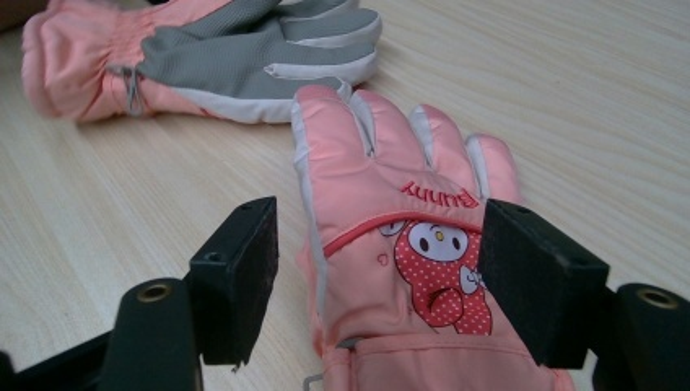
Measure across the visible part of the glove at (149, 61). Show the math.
Actual size ~ 20.4 cm
Edges: (25, 61), (375, 61)
Size in pixels = 375 - 25 = 350 px
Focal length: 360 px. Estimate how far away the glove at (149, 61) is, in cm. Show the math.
Depth = focal length * actual size / size in pixels = 360 * 20.4 / 350 = 21.0 cm
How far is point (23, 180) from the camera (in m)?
0.21
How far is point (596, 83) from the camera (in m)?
0.22
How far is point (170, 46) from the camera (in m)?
0.22
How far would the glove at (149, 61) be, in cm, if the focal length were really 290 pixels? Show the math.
Depth = focal length * actual size / size in pixels = 290 * 20.4 / 350 = 16.9 cm
